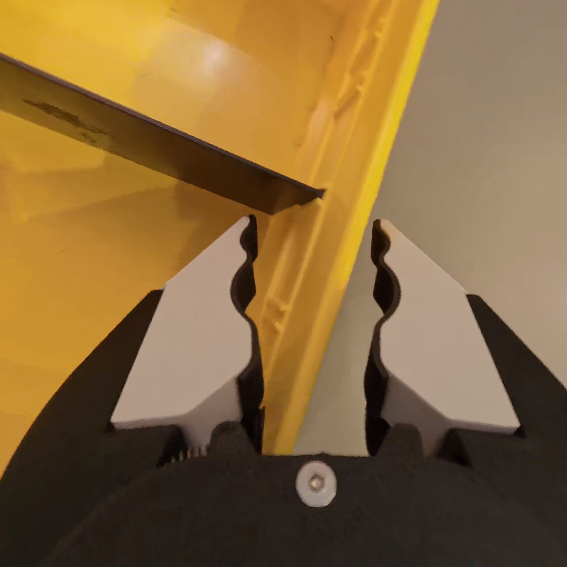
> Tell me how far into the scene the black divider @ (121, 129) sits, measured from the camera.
12.9 centimetres
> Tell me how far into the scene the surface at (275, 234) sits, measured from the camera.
16.7 centimetres
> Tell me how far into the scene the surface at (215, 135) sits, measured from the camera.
17.8 centimetres
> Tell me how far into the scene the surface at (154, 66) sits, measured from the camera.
17.0 centimetres
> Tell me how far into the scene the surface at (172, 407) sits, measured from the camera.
6.9 centimetres
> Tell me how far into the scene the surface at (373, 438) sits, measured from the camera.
20.5 centimetres
